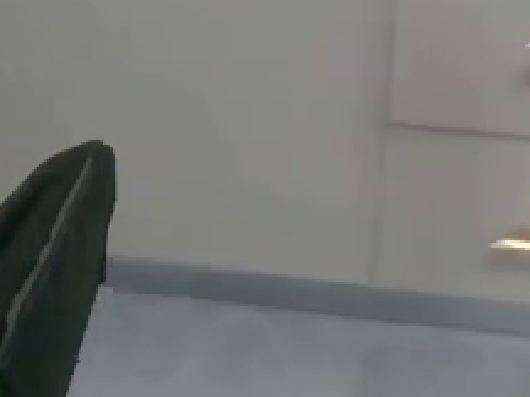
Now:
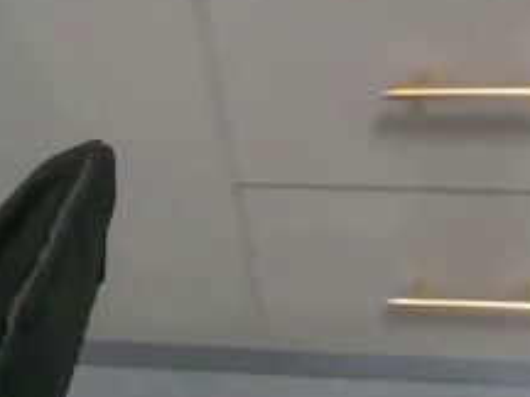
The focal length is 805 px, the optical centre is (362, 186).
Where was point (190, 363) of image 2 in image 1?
[294, 298]
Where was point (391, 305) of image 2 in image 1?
[495, 248]
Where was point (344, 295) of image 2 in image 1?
[455, 238]
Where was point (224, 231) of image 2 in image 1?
[358, 168]
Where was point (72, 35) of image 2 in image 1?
out of view
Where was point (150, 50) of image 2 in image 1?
out of view
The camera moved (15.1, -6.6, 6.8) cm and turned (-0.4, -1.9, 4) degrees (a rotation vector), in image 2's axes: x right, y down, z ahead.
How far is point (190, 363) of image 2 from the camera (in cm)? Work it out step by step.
Match in image 1: (294, 298)
Lens distortion: small
Without the rotation = (294, 298) rotated by (0.4, 1.9, -4) degrees = (329, 296)
Parallax in x = 329 - 190 = 139 px
Pixels from centre = 329 - 362 = -33 px
Depth = (focal length * move right - pixels from centre * move ahead) / parallax = (805 * 15.1 - (-33) * 6.8) / 139 = (12155.5 - (-224.4)) / 139 = 12379.9 / 139 = 89.1 cm
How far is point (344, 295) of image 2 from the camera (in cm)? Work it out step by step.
Match in image 1: (455, 238)
Lens distortion: small
Without the rotation = (455, 238) rotated by (0.4, 1.9, -4) degrees = (485, 225)
Parallax in x = 485 - 344 = 141 px
Pixels from centre = 485 - 362 = 123 px
Depth = (focal length * move right - pixels from centre * move ahead) / parallax = (805 * 15.1 - 123 * 6.8) / 141 = (12155.5 - 836.4) / 141 = 11319.1 / 141 = 80.3 cm
